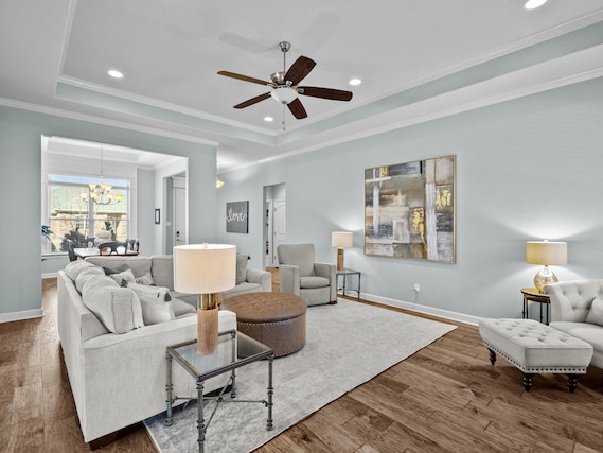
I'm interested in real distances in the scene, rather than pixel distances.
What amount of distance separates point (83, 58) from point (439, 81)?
13.1 feet

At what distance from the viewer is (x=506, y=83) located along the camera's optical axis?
3.35 metres

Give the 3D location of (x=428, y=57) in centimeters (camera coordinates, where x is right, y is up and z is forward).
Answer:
(136, 180, 328)

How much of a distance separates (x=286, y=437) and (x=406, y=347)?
1.77 meters

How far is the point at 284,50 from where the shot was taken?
3124 millimetres

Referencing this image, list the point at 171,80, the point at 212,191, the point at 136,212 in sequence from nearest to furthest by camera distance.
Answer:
the point at 171,80 < the point at 212,191 < the point at 136,212

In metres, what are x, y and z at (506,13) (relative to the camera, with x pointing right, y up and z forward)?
(1.72, 1.79, 2.58)

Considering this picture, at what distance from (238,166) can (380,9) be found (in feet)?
19.4

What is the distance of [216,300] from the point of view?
185cm

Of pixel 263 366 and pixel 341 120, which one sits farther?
pixel 341 120

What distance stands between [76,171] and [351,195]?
22.6 feet

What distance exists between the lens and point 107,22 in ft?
9.00

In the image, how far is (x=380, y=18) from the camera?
2.67 m

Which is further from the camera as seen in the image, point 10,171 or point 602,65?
point 10,171

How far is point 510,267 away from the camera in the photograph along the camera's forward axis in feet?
12.0

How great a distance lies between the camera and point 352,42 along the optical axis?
3.03 m

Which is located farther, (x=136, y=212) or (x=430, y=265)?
(x=136, y=212)

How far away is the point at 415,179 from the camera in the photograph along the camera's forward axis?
4503 millimetres

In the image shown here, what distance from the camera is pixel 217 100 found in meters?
4.43

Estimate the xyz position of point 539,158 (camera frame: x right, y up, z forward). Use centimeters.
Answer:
(268, 76, 345)

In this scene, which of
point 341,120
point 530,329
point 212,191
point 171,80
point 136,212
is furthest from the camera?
point 136,212

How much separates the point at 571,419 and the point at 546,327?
79cm

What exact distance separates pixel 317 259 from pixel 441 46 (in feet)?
13.2
